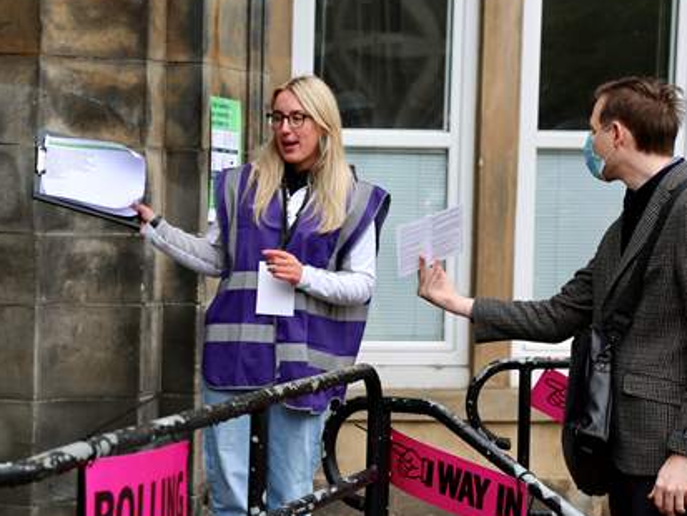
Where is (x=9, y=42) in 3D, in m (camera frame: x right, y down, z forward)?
(-1.19, -0.76, 6.01)

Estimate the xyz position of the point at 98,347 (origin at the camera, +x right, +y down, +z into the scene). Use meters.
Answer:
(-0.89, 0.32, 6.16)

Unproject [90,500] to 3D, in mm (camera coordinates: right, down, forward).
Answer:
(-443, 424, 2962)

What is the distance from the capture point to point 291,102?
5.24 metres

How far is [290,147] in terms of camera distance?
5.26 m

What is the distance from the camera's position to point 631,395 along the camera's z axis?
4.07 meters

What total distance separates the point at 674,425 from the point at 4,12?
3.10m

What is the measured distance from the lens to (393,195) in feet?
24.8

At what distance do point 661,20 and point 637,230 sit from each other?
3682 millimetres

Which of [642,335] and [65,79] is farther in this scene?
[65,79]

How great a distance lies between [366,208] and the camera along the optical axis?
5306 mm

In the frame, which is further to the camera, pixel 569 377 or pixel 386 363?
pixel 386 363

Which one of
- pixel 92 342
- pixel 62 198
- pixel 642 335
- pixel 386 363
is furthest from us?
pixel 386 363

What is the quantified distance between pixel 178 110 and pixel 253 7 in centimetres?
59

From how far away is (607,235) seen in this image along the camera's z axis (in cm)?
434

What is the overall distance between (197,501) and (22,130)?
1573 millimetres

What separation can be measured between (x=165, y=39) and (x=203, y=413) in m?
3.15

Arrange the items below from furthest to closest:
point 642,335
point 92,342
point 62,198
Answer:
point 92,342, point 62,198, point 642,335

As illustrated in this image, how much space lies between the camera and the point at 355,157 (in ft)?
24.7

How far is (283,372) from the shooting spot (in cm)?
518

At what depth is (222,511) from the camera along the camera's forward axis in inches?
212

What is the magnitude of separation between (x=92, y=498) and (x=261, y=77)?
3928 millimetres

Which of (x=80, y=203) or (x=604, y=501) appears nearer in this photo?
(x=80, y=203)
